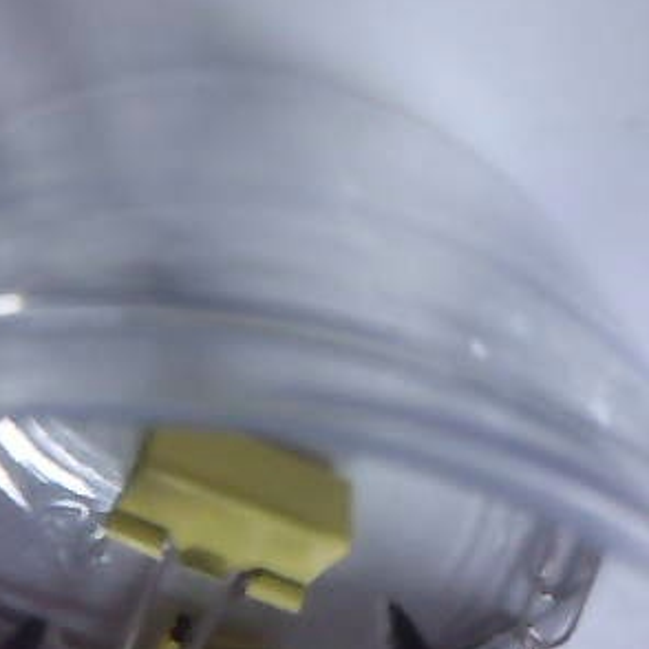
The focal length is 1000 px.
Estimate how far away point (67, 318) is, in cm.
11.3
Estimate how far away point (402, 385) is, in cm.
11.5
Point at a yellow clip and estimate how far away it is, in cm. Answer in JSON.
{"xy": [237, 515], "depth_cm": 11.2}
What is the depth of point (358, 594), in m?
0.126
